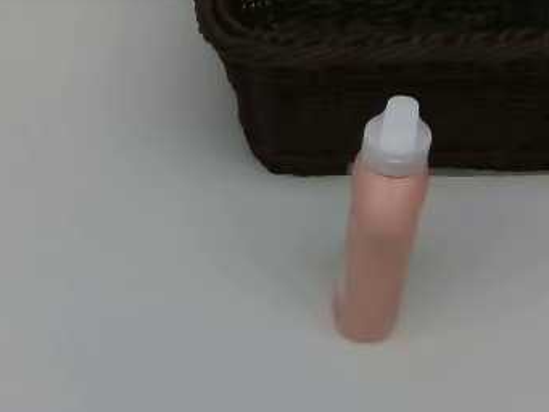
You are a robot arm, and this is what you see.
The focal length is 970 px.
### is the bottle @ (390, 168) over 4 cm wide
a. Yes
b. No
b

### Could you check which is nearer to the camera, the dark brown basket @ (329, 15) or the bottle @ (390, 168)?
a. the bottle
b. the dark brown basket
a

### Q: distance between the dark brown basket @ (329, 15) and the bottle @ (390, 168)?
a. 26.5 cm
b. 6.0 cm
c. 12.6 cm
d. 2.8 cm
a

